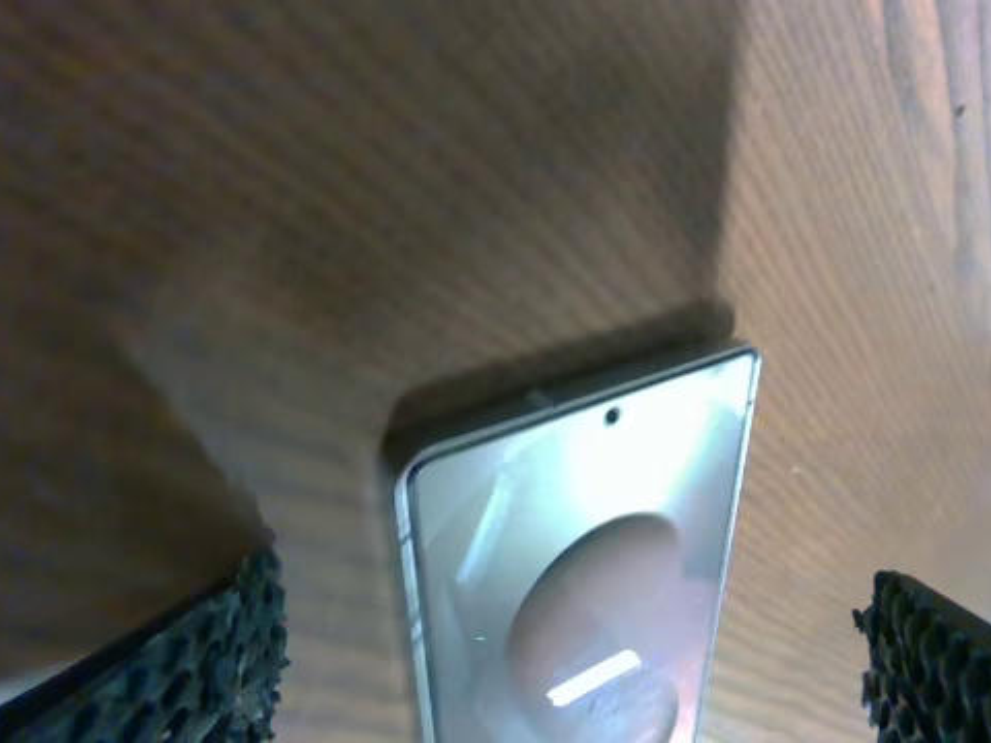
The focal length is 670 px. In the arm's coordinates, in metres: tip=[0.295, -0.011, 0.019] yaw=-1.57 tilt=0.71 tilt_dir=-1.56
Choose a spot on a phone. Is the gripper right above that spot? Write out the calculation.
Phone: at (566, 498)
Where the gripper would land: (486, 521)
Offset right in the image ≈ 0.016 m
Offset up in the image ≈ -0.002 m
Image right, in the arm's axes = (cos(yaw), sin(yaw)) = (cos(-1.57), sin(-1.57)) = (0.001, -1.000)
Image up, in the arm's axes = (-sin(yaw), cos(yaw)) = (1.000, 0.001)
Move = offset right × image right + offset up × image up = 0.016 × (0.001, -1.000) + (-0.002) × (1.000, 0.001) = (-0.002, -0.016) m
Target = tip + move = (0.295, -0.011) + (-0.002, -0.016) = (0.293, -0.027) m
Length of the move = √((-0.002)² + (-0.016)²) = 0.016 m
Lined up (within 0.02 m)? 0.016 < 0.02, so yes
